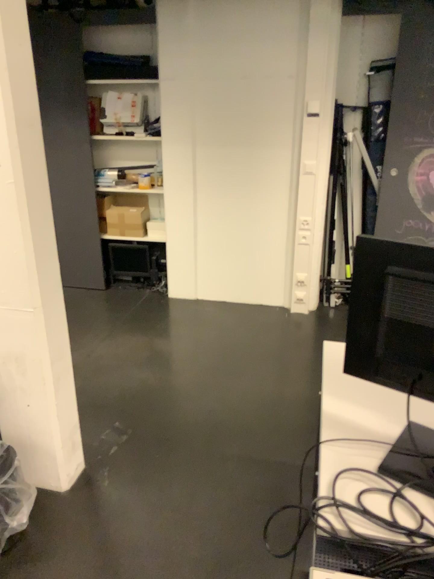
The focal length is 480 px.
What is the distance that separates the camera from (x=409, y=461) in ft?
3.51

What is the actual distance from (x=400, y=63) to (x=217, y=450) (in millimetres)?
2639

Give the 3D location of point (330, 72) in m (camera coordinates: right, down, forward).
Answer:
(0.75, -1.38, 3.12)

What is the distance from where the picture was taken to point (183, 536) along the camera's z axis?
1.76 metres

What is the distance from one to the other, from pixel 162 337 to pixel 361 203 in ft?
5.98

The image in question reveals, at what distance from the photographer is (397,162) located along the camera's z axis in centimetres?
324

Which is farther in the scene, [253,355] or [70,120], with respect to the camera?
[70,120]

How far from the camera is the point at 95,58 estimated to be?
353 cm

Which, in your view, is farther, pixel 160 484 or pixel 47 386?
pixel 160 484

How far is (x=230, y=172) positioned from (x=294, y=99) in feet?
2.17

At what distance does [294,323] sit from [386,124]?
5.00 feet

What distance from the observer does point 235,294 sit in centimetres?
384

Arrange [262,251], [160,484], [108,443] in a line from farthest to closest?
[262,251]
[108,443]
[160,484]

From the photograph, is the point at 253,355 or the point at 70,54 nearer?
the point at 253,355

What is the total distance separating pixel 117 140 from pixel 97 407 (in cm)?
224

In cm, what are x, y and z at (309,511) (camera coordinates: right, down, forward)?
(29, 71, 149)

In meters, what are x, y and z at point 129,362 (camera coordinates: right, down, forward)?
(-0.55, 0.49, 2.98)

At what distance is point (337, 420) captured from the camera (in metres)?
1.23

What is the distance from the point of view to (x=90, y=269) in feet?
13.4

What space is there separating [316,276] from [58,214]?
2157 mm

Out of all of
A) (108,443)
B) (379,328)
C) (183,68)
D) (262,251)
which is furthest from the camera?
(262,251)

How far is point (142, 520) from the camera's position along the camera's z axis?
6.00ft

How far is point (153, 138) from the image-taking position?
3.81 metres
